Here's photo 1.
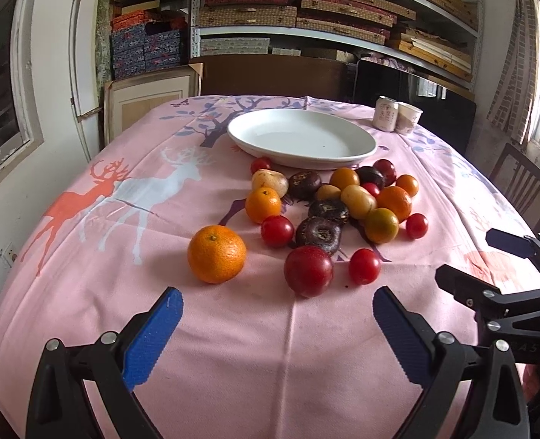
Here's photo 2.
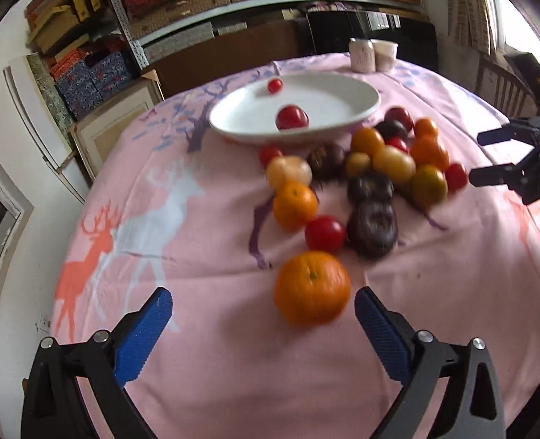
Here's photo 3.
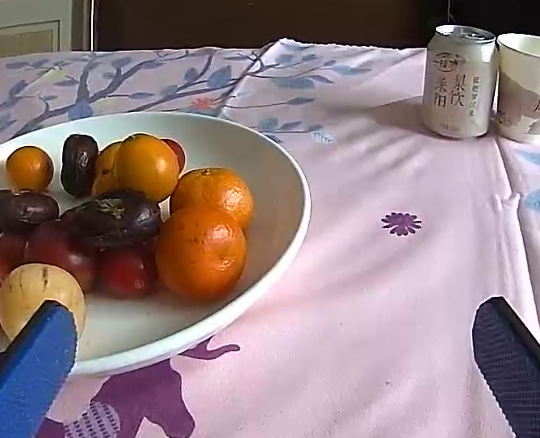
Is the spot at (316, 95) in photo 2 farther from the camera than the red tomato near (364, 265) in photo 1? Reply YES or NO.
YES.

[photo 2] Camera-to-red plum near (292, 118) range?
23.4 centimeters.

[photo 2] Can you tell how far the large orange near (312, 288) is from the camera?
11.1 centimeters.

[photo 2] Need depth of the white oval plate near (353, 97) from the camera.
30.2 centimeters.

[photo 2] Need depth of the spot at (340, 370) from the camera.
10.8 centimeters.

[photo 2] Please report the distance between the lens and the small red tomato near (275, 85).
35.9 centimeters.

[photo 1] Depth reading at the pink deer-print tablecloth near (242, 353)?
13.7 centimeters.

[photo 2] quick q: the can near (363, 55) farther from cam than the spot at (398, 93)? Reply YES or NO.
YES.

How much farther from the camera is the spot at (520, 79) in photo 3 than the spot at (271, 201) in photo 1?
14.2 centimeters.

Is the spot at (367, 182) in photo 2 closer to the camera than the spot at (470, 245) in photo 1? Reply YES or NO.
YES.

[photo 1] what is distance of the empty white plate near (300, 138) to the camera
40.9 centimeters.

